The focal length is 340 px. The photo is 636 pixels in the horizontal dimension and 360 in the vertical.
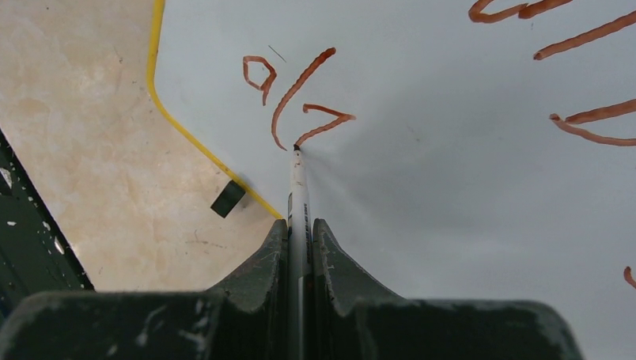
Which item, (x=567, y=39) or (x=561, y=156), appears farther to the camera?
(x=561, y=156)

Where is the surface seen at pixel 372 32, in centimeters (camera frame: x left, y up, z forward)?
(-2.1, 5.6, 12.8)

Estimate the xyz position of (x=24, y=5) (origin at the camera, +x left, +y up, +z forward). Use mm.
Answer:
(221, 132, 252)

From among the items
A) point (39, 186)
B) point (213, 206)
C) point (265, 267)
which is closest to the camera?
point (265, 267)

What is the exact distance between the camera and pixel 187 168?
263 millimetres

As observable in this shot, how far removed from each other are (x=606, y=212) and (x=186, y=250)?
0.845 ft

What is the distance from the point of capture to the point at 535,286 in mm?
166

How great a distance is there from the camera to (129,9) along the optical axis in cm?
25.4

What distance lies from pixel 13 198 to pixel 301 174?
24.7 centimetres

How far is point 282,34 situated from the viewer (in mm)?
147

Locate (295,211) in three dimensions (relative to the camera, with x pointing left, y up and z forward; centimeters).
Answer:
(1.0, -1.3, 14.5)

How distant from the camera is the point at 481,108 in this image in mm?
127

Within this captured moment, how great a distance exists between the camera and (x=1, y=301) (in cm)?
26.3

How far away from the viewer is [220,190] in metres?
0.265

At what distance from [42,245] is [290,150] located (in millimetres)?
225

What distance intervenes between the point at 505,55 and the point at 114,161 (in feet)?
0.876

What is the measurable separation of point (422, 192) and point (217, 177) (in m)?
0.162

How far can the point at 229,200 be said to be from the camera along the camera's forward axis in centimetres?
23.0

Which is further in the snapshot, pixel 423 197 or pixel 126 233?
pixel 126 233

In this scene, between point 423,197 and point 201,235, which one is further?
point 201,235

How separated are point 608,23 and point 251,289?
4.73 inches

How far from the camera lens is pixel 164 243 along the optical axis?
0.875ft

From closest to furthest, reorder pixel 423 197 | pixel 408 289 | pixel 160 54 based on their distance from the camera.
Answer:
1. pixel 423 197
2. pixel 160 54
3. pixel 408 289
